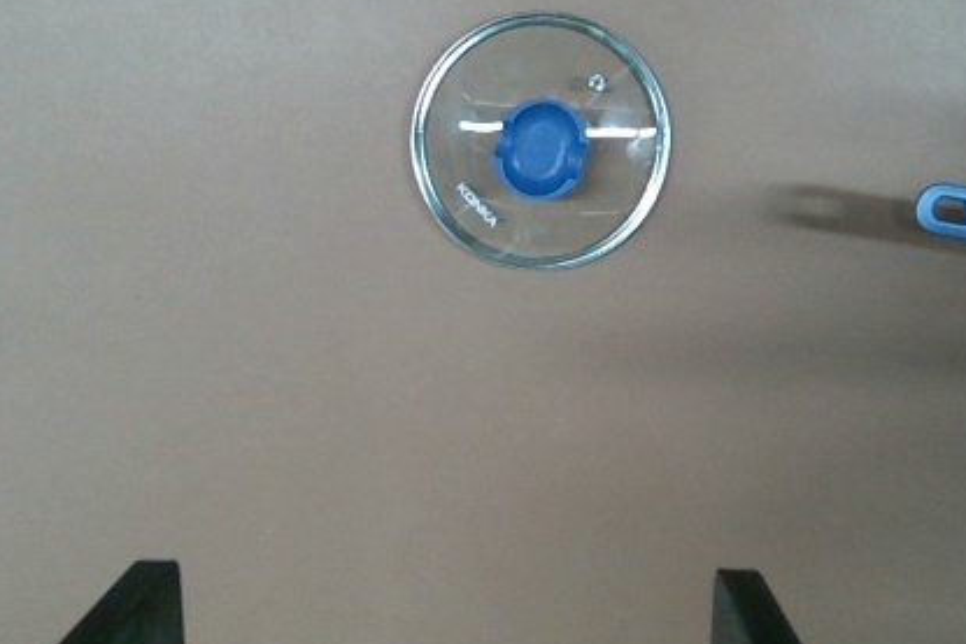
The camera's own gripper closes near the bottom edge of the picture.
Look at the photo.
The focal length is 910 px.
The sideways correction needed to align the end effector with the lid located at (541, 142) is 3 centimetres to the right.
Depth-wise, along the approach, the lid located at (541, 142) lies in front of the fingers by 40 centimetres.
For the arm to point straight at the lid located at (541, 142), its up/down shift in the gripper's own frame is 11 centimetres up.
